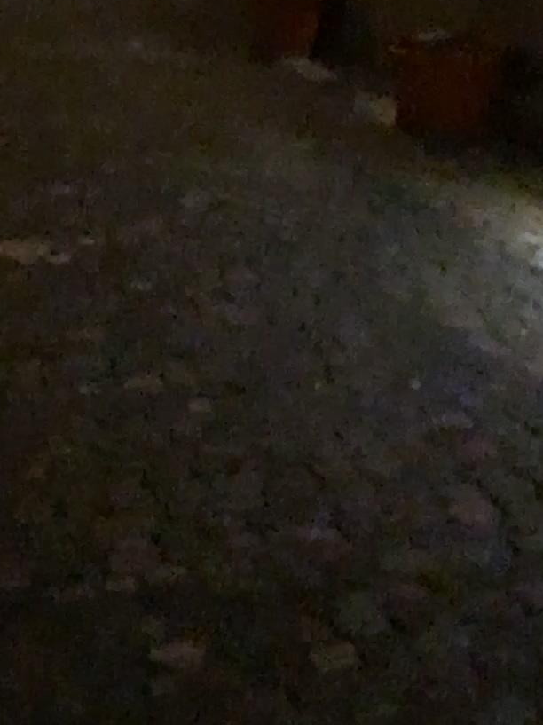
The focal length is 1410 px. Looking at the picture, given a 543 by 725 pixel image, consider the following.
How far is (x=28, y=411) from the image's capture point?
3.25 metres

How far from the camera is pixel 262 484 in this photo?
2.98 m

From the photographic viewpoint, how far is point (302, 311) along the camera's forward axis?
12.9 feet

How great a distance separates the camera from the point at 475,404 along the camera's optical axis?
3417 mm

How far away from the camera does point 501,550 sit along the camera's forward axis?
276cm

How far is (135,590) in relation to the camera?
101 inches

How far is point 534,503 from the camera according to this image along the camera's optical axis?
2950mm

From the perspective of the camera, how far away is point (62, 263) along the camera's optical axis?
4.20 m

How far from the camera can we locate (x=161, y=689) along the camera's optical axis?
2285mm

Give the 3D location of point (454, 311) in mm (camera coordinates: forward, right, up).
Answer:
(4013, 510, 146)
